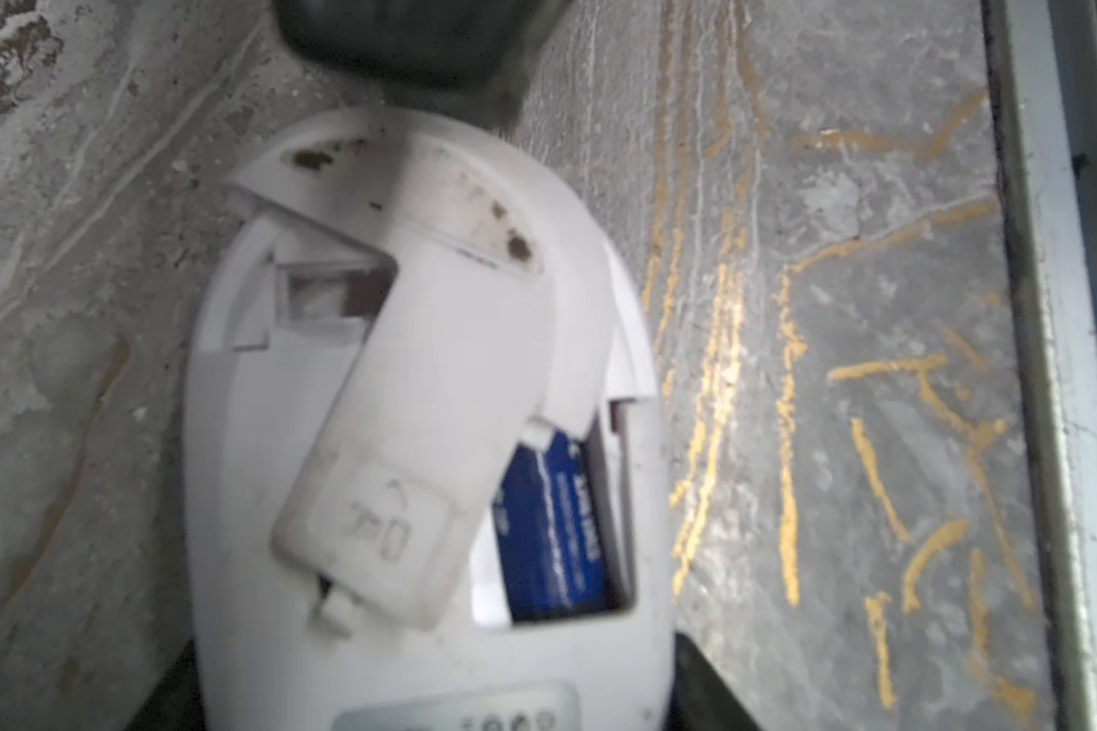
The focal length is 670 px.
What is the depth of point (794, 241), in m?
0.122
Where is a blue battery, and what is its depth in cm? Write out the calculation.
Pixel: (544, 499)
Edges: (497, 535), (597, 519)
Size in pixels = √((597 − 497)² + (535 − 519)²) = 101 px
True size ≈ 1.2 cm
Distance = focal length × true size / size in pixels = 670 × 1.2 / 101 = 8.0 cm
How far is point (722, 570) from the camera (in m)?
0.105
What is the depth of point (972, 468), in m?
0.109
